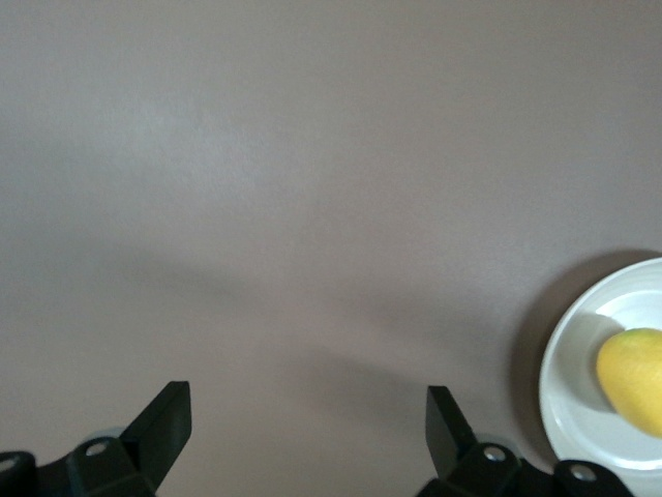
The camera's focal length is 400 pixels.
**Robot, how far are your fingertips from the lemon located at (633, 378), in cm? No need to be exact. Leave out the unit.**
24

